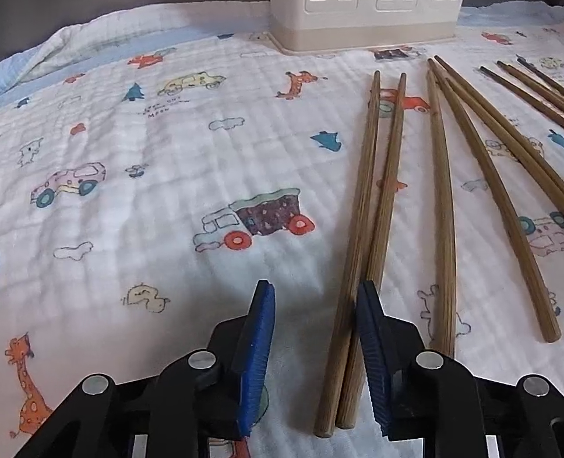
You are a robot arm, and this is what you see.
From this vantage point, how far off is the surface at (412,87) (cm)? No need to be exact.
Roughly 24 cm from the viewpoint.
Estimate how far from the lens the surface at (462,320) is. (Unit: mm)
Depth: 130 mm.
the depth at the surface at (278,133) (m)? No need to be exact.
Close to 0.20 m.
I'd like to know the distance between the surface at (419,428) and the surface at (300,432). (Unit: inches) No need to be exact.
Approximately 2 in.
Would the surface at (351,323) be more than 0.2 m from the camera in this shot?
no
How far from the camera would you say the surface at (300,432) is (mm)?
Its depth is about 108 mm.
